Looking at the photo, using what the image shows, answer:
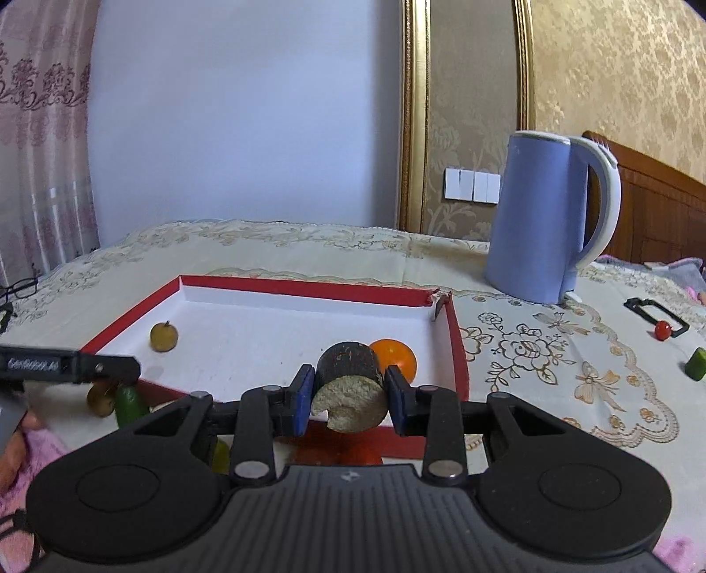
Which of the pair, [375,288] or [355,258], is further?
[355,258]

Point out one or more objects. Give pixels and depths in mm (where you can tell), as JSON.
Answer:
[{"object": "yellow-brown round fruit", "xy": [163, 336], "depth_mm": 271}, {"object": "small red ball", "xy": [662, 329]}, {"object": "blue kettle", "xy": [545, 221], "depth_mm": 361}, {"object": "red tray", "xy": [457, 353], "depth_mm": 249}, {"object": "orange", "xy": [399, 355], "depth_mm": 239}]

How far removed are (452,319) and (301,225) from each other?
510mm

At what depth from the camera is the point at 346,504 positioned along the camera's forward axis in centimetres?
4.7

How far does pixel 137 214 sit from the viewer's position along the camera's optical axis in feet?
3.412

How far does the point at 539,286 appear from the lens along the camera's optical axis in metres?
0.390

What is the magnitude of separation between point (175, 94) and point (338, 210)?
0.727 meters

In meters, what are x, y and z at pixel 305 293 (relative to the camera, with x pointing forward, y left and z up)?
(0.355, 0.048, 0.002)

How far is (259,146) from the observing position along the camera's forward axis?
944 millimetres

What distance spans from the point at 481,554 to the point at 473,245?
2.143 ft

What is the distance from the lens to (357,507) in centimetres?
4.7

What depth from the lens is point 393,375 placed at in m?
0.116

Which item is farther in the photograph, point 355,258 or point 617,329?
point 355,258

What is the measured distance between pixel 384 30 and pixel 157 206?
981 millimetres

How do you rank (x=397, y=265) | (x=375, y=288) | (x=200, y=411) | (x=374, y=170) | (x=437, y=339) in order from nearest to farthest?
(x=200, y=411)
(x=437, y=339)
(x=375, y=288)
(x=397, y=265)
(x=374, y=170)

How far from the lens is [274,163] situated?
964mm

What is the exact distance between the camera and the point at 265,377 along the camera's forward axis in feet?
0.851

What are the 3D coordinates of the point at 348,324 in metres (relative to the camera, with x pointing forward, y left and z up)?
(0.338, 0.001, -0.030)
